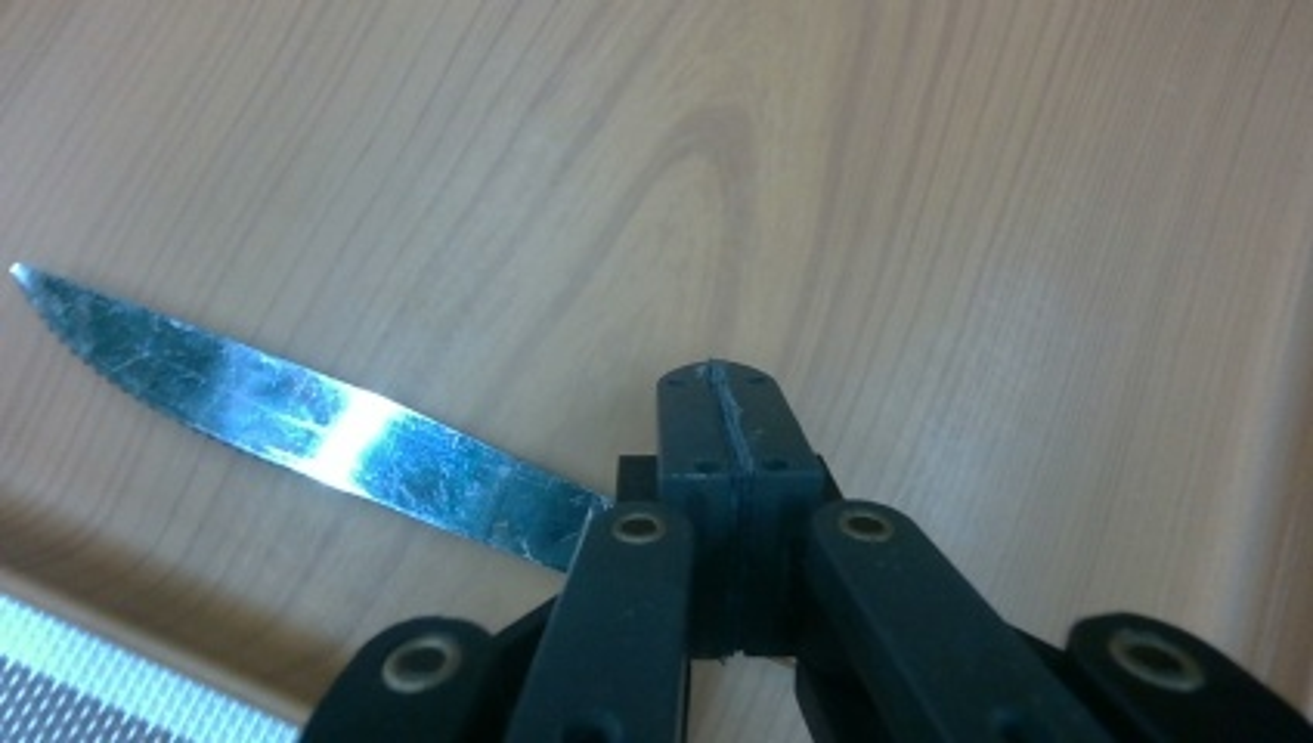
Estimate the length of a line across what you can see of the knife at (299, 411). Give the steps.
Actual size ~ 1.6 cm
Edge pixels: (279, 463), (315, 373)
Size in the image = sqrt((315 - 279)**2 + (463 - 373)**2) = 97 px
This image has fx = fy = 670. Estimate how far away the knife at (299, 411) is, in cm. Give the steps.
Depth = focal length * actual size / size in the image = 670 * 1.6 / 97 = 11.1 cm
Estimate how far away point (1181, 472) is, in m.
0.124
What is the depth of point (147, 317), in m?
0.113
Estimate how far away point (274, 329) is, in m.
0.116
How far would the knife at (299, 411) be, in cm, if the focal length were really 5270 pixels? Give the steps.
Depth = focal length * actual size / size in the image = 5270 * 1.6 / 97 = 86.9 cm
